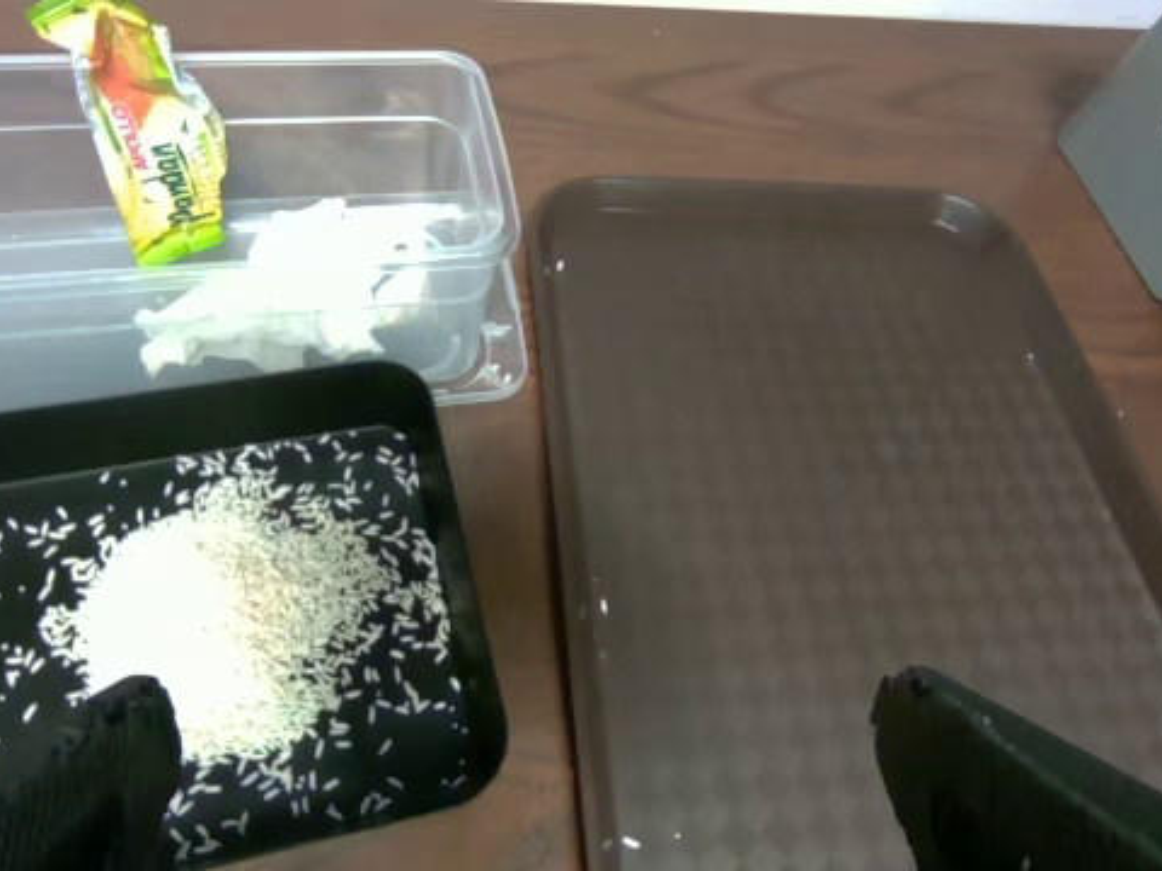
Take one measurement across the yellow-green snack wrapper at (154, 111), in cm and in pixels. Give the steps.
Real size ≈ 5.2 cm
Edges: (95, 138), (202, 91)
Size in pixels = sqrt((202 - 95)^2 + (138 - 91)^2) = 117 px
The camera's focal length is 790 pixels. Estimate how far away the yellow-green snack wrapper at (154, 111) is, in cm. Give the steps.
Distance from the camera = focal length * real size / size in pixels = 790 * 5.2 / 117 = 35.1 cm
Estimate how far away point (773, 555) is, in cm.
36.5
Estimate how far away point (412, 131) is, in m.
0.398
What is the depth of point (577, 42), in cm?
55.2
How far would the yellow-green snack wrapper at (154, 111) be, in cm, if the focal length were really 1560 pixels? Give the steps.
Distance from the camera = focal length * real size / size in pixels = 1560 * 5.2 / 117 = 69.3 cm
